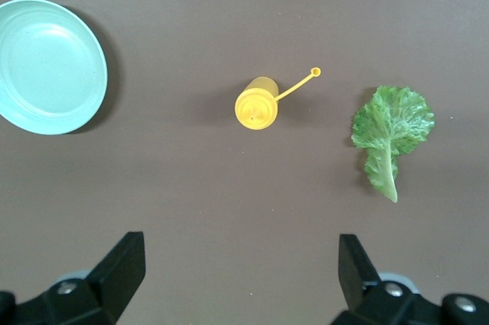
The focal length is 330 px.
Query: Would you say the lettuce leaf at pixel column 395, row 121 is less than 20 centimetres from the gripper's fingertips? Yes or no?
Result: No
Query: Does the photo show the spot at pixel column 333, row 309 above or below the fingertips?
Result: Below
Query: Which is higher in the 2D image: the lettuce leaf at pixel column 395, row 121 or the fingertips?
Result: The lettuce leaf at pixel column 395, row 121
